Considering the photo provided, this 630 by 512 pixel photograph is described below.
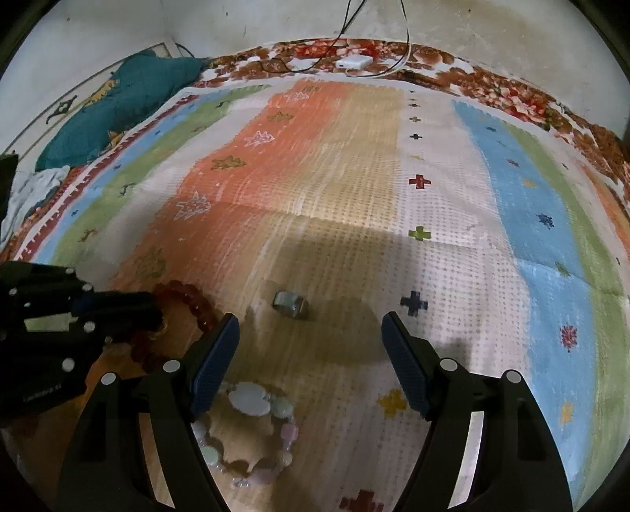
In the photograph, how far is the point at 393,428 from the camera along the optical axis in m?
0.091

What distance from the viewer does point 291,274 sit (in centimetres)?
14.9

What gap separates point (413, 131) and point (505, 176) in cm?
12.8

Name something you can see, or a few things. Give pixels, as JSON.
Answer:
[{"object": "pale pastel bead bracelet", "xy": [252, 425]}, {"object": "teal pillow", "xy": [118, 106]}, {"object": "ring", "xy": [290, 304]}, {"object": "floral bedsheet", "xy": [512, 95]}]

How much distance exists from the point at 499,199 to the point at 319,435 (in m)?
0.238

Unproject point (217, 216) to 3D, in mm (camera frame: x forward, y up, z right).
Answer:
(187, 35, -79)

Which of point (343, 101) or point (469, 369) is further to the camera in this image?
point (343, 101)

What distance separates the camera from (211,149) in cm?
26.2

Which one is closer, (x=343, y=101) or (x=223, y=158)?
(x=223, y=158)

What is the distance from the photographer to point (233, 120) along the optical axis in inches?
12.47

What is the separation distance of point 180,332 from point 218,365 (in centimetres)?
6.3

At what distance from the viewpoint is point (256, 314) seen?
0.135 meters

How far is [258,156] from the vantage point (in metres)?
0.238

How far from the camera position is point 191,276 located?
15.3 cm

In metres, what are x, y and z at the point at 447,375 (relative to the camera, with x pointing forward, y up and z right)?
(0.065, -0.039, 0.045)

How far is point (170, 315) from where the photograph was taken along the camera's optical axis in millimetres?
135

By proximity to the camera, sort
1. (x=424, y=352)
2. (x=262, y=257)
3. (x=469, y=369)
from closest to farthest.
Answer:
(x=424, y=352)
(x=469, y=369)
(x=262, y=257)

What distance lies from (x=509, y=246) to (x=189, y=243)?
251 mm
